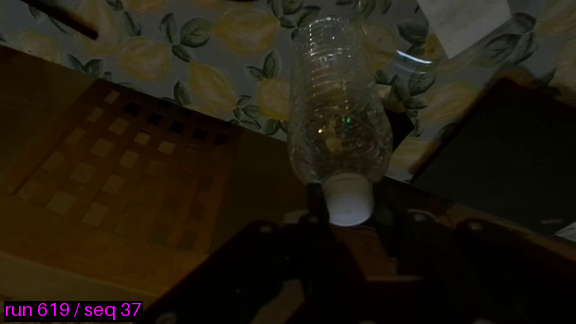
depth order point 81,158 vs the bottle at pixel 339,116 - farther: Point 81,158
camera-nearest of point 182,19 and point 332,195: Point 332,195
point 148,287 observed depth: 56.6 centimetres
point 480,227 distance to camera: 11.8 centimetres
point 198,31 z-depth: 46.0 centimetres
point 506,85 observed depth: 45.6 centimetres
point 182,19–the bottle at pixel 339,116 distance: 35.9 centimetres
